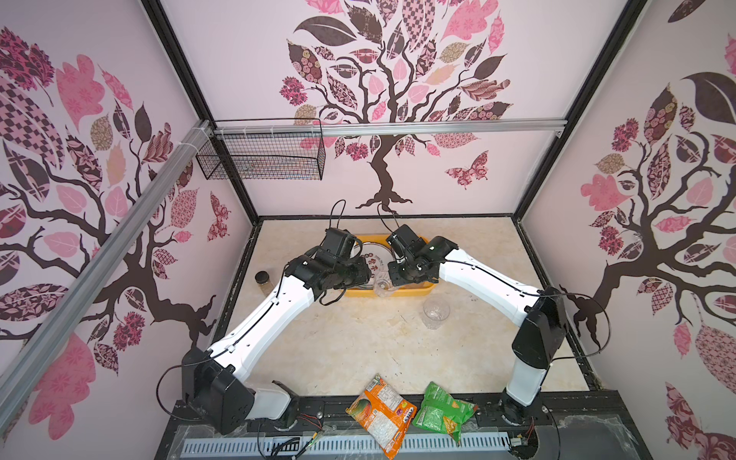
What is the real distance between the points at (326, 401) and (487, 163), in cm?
100.4
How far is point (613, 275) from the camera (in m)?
0.792
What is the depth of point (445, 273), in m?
0.572
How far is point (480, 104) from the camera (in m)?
0.901
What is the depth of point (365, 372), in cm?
83.3
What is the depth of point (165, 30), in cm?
71.1
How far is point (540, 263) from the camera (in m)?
1.134
